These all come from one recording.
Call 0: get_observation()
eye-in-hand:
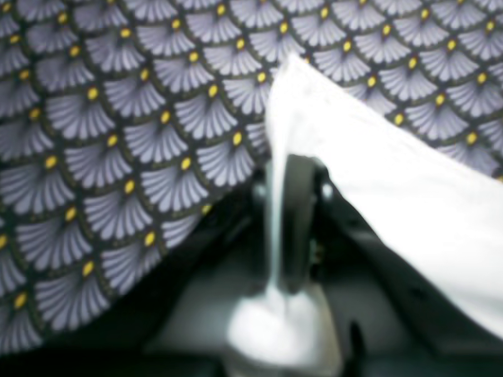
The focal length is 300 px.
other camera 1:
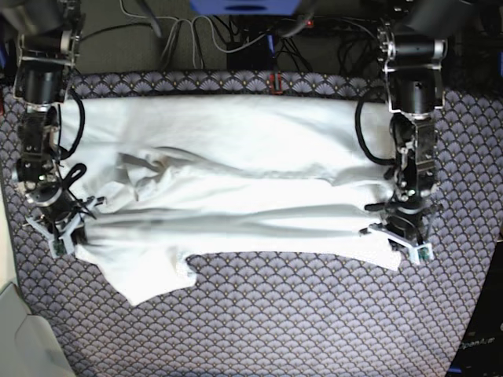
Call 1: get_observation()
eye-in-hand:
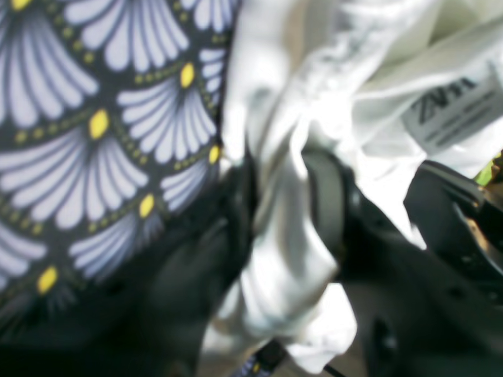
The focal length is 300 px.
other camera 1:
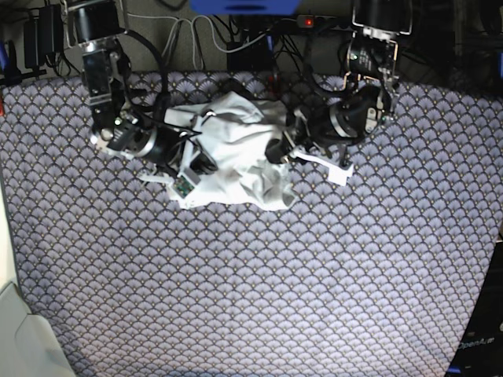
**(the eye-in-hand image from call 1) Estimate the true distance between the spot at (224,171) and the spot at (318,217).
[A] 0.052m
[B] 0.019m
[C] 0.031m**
[C] 0.031m

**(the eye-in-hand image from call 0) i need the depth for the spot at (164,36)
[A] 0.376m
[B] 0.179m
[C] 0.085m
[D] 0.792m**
[B] 0.179m

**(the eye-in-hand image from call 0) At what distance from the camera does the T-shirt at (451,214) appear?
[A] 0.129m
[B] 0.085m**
[A] 0.129m

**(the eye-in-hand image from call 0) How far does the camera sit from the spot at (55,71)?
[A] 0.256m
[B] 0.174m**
[B] 0.174m

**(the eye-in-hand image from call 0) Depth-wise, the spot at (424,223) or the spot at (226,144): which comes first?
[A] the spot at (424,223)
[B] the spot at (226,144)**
[A] the spot at (424,223)

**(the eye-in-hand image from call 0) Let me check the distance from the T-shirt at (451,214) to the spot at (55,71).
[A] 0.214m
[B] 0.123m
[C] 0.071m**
[A] 0.214m

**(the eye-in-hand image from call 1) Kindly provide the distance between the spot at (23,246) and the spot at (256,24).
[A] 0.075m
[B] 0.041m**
[A] 0.075m

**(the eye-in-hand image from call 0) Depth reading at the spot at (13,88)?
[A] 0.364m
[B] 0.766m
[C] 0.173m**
[C] 0.173m

